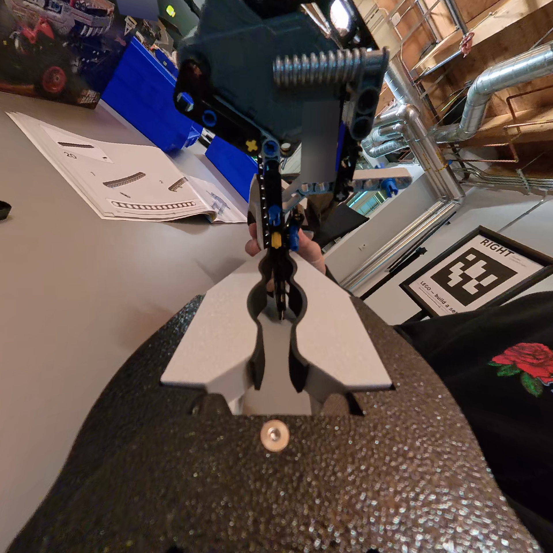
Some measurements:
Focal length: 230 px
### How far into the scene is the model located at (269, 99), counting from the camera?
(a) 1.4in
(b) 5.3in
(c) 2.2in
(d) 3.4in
d

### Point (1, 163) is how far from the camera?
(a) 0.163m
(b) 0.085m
a

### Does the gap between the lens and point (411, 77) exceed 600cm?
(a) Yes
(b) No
b

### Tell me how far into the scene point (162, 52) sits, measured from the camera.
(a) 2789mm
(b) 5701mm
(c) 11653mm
a

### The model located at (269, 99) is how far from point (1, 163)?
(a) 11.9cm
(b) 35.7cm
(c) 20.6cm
c

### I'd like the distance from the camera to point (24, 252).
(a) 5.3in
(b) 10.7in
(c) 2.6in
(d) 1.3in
a

